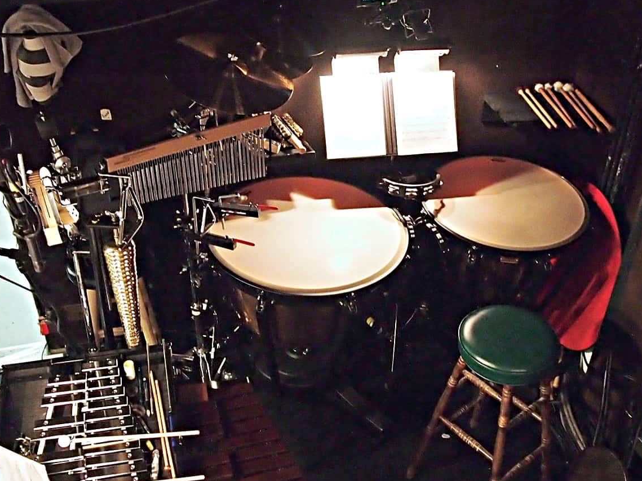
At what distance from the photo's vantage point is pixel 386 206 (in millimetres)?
3731

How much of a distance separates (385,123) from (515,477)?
189 cm

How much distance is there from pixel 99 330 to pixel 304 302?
3.26ft

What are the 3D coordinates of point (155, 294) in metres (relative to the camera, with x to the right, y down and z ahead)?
(-0.88, 0.29, 4.05)

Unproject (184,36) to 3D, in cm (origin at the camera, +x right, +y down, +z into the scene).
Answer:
(-55, -82, 309)

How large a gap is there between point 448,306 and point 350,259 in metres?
0.75

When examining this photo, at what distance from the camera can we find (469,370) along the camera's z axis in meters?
3.47

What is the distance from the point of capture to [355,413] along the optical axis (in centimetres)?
408

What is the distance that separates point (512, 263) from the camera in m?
3.45

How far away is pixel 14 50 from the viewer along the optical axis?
121 inches

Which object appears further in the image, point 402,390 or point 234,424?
point 402,390

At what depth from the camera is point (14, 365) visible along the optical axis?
10.6 ft

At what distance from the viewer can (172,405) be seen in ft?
10.4

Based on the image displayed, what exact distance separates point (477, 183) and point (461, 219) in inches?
13.3

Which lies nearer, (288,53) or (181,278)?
(288,53)

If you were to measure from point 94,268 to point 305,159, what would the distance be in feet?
4.01

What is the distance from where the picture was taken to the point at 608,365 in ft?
12.0

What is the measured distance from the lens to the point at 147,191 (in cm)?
346

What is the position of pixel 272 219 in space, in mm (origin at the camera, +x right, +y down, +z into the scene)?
(-230, -99, 3610)

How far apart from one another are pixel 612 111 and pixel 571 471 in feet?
5.88

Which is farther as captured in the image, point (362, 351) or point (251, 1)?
point (362, 351)
